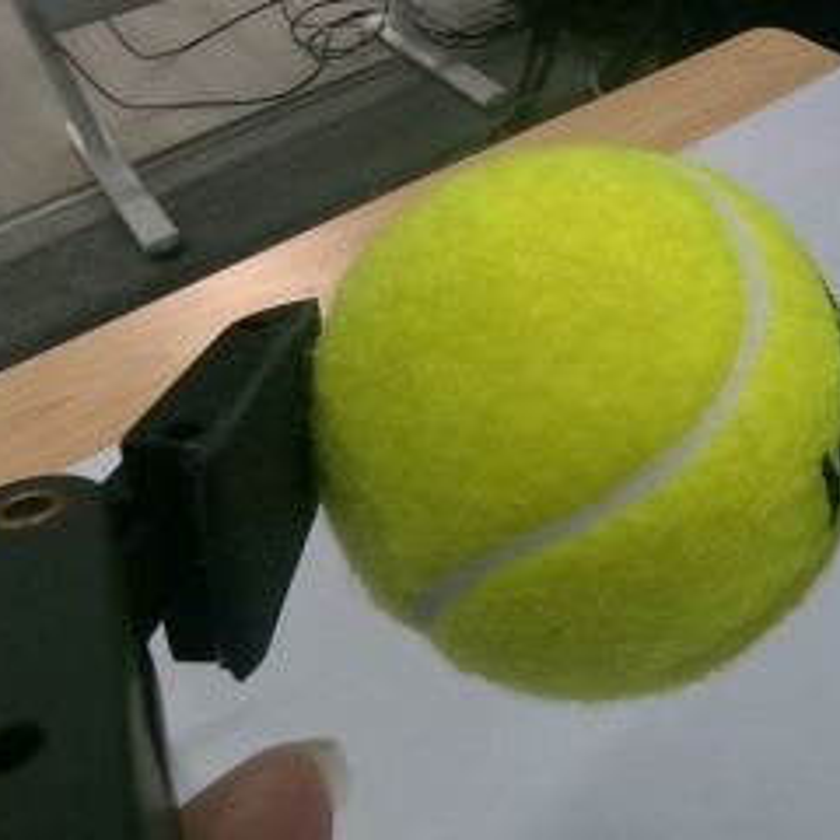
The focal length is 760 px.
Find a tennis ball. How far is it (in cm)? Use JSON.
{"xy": [586, 425], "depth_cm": 7.9}
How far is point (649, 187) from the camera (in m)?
0.089
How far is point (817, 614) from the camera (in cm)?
27.2
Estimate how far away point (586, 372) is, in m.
0.079
